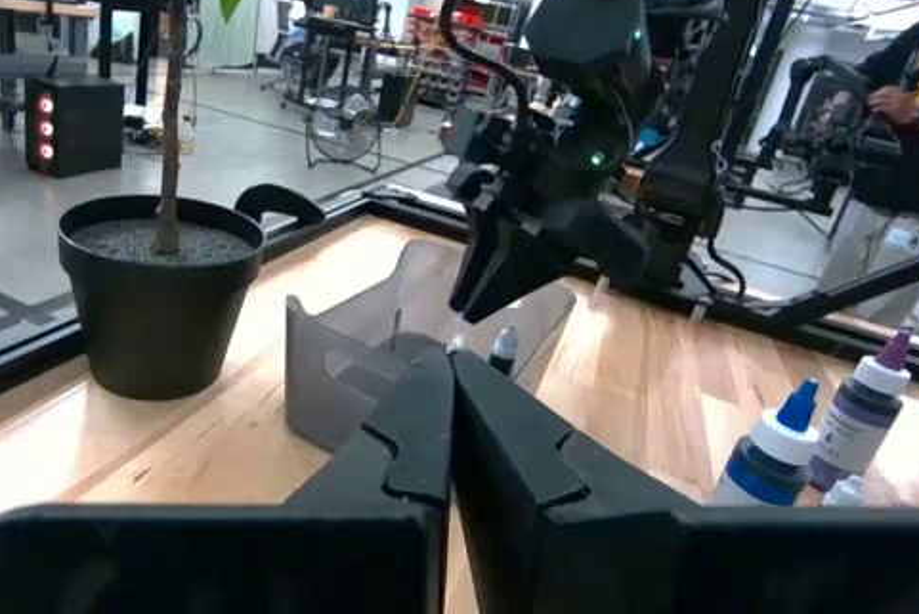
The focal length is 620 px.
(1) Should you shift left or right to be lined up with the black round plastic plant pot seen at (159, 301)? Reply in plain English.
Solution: Pretty sure it's left.
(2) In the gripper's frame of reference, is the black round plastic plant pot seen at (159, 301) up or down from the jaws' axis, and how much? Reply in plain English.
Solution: Move the gripper 2.9 inches down.
